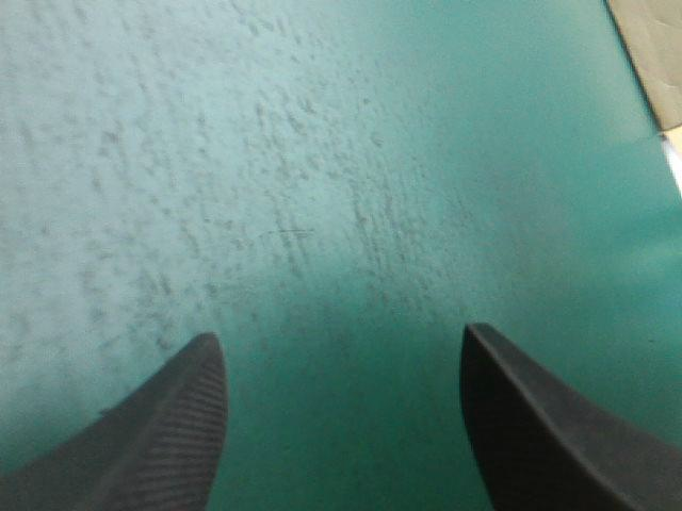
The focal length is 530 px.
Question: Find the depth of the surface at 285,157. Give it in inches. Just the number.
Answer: 10.1

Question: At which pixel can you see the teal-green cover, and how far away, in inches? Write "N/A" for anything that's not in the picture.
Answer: 321,160, 10.7 inches

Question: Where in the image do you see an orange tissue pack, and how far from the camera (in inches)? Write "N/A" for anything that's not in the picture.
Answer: N/A

